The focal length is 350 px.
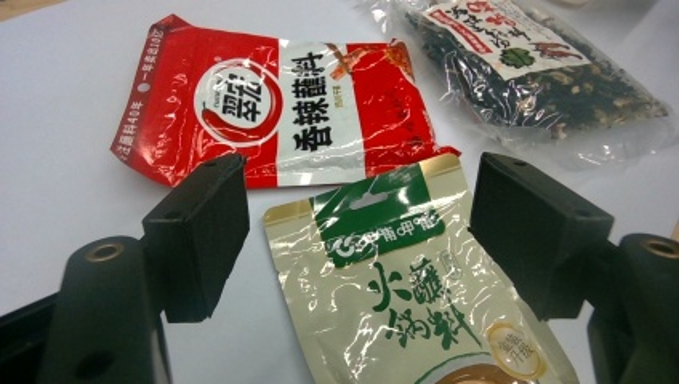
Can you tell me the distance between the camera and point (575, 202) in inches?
3.12

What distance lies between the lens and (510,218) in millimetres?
93

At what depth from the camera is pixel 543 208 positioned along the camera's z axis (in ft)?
0.265

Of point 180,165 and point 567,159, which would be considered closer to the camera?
point 180,165

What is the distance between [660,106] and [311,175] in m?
0.291

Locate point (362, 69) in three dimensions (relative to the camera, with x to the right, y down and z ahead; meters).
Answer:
(0.019, -0.098, 0.278)

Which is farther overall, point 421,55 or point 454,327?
point 421,55

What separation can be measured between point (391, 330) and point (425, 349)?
0.73 inches

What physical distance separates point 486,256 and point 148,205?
208mm

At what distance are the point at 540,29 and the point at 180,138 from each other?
1.045 ft

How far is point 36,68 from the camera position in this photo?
273mm

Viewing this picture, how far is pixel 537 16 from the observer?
0.338 m

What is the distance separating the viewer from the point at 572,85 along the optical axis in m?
0.267

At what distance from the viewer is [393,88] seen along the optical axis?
26.1 cm

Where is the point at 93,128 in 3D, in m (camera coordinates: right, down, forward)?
(-0.173, -0.045, 0.243)

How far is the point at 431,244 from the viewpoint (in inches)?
8.18

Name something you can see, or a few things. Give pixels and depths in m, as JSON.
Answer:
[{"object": "red sauce packet", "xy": [276, 112], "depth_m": 0.257}, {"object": "green-and-cream pouch", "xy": [405, 280], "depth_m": 0.196}]

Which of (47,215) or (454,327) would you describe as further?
(47,215)
